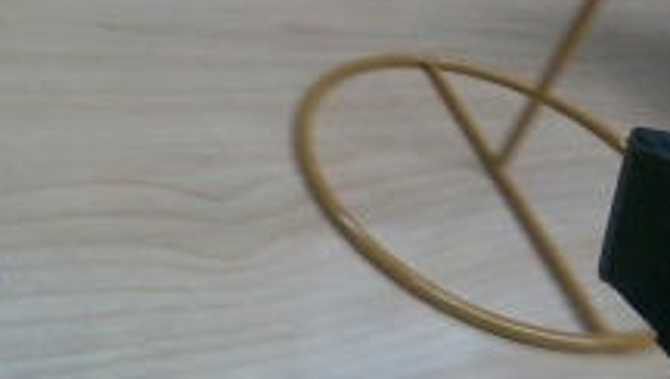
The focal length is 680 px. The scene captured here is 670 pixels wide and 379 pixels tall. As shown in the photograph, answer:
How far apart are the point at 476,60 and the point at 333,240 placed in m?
0.164

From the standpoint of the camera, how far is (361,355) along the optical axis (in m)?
0.196

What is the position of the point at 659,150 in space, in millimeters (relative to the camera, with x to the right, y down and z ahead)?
(41, -5, 92)

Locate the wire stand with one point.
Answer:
[466,209]

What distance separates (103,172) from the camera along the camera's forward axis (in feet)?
0.711

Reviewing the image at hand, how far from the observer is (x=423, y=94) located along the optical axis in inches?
12.18

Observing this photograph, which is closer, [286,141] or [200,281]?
[200,281]

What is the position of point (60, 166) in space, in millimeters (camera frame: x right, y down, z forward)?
(-91, -7, 213)

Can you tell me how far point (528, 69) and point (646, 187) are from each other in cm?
27.7

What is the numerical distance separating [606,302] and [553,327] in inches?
1.04

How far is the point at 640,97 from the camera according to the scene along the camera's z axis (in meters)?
0.367

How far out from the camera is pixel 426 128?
0.951ft

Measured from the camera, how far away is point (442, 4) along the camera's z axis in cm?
39.0

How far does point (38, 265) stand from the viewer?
0.183 meters

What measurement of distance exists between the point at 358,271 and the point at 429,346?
0.101 feet

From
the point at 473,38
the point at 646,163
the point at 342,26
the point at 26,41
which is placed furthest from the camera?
the point at 473,38

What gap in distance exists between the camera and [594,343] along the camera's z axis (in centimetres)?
22.3

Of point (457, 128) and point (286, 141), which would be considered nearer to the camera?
point (286, 141)
